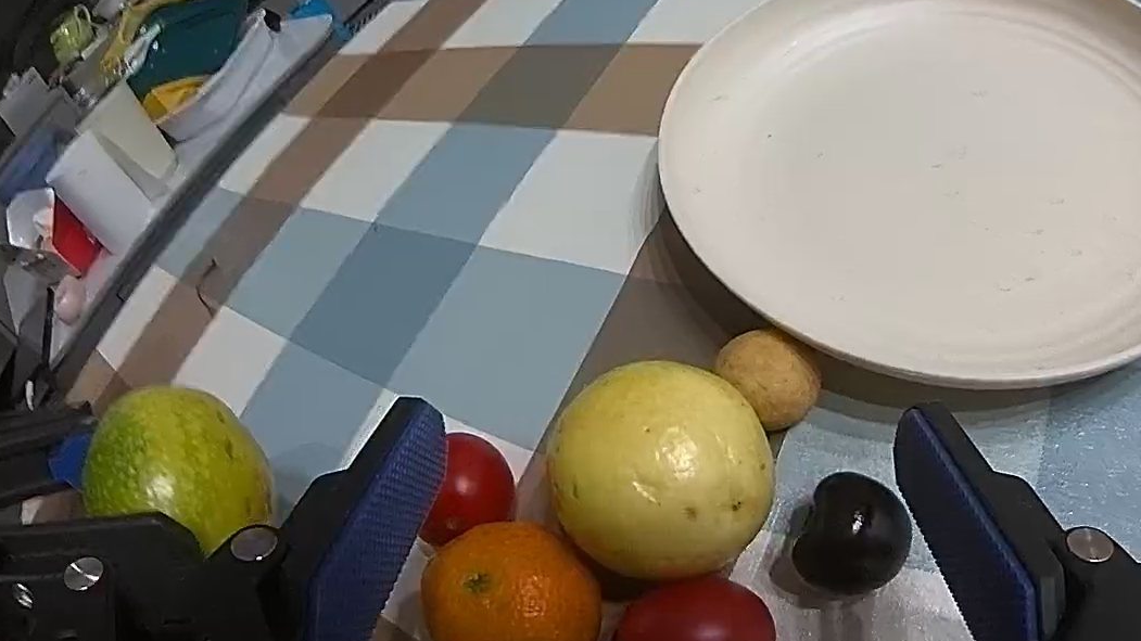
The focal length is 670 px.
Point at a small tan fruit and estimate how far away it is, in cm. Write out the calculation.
Position in the image: (769, 376)
Endpoints: (738, 335), (807, 413)
Size in pixels = √((807 - 738)² + (413 - 335)²) = 104 px
Real size ≈ 2.6 cm
Distance from the camera = focal length × real size / size in pixels = 670 × 2.6 / 104 = 16.8 cm
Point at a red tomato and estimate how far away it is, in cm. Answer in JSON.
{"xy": [693, 637], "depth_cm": 11.7}
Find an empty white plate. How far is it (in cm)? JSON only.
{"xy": [953, 159], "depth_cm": 21.3}
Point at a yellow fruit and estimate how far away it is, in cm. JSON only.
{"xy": [660, 469], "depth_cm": 13.0}
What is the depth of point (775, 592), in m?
0.14
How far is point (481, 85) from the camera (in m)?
0.34
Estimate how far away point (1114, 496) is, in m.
0.13
